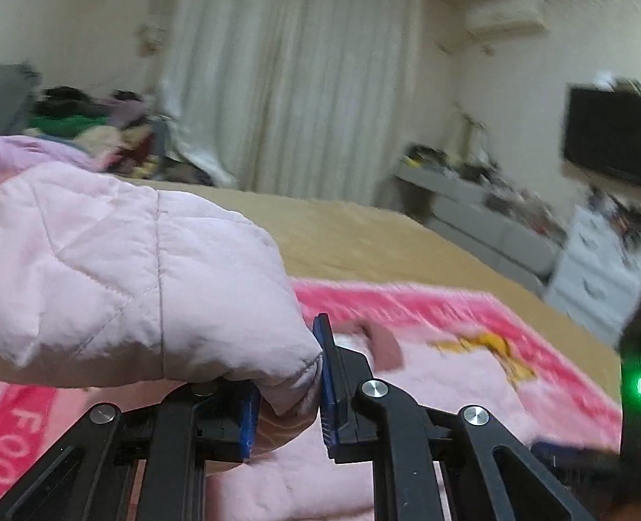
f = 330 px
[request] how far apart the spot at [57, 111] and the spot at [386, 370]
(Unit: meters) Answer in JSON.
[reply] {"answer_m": 1.86}
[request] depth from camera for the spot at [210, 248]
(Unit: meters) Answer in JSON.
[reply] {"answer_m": 0.10}
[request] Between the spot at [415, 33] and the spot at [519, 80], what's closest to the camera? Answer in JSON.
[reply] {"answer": "spot at [519, 80]"}
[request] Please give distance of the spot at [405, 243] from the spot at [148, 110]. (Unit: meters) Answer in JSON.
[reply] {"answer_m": 2.10}
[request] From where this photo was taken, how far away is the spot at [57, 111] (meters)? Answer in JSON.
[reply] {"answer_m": 1.19}
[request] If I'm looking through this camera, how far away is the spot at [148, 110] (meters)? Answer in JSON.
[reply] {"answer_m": 2.09}
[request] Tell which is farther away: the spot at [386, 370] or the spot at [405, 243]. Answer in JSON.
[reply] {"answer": "spot at [405, 243]"}
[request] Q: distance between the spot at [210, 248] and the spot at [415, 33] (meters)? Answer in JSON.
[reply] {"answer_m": 3.26}
